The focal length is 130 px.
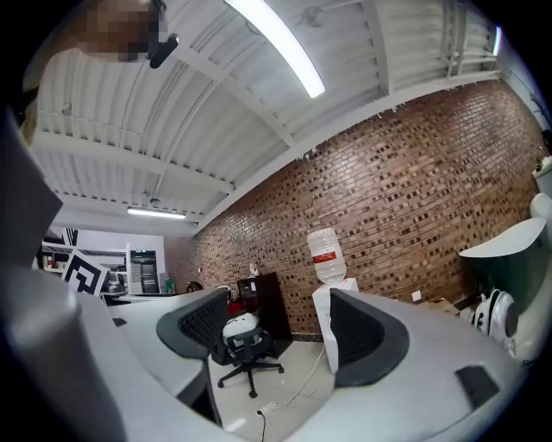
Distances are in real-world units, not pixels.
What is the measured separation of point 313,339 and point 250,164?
2877mm

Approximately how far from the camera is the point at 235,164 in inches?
83.29

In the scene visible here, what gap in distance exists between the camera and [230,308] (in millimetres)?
1433

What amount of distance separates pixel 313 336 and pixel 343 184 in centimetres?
191.1

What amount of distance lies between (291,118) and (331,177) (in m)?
1.04

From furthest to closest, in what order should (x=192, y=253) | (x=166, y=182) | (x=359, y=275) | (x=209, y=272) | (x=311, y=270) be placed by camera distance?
(x=192, y=253) > (x=209, y=272) > (x=166, y=182) > (x=311, y=270) > (x=359, y=275)

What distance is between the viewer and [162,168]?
4.782ft

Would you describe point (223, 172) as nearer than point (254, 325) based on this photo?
No

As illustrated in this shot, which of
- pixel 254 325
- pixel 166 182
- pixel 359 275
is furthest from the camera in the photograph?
pixel 166 182

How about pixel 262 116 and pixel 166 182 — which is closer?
pixel 262 116

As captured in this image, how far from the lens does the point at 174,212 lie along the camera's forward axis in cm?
221.5

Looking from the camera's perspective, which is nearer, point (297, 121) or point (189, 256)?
point (297, 121)

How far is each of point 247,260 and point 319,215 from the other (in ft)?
4.43

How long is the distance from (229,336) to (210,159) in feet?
7.58

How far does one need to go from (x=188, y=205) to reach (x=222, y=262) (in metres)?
1.64

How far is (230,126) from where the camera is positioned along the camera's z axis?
1.43 m

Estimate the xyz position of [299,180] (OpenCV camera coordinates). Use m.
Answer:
(0.288, -0.578, 1.692)

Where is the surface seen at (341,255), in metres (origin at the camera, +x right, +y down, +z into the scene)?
(0.490, 0.245, 0.946)

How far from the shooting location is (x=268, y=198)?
1.96 meters

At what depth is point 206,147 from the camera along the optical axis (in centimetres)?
159.9

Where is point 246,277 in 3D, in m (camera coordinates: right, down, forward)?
(-0.543, 0.912, 2.085)

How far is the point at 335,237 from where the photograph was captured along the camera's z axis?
3.224 feet

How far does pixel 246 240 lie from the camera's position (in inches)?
84.87
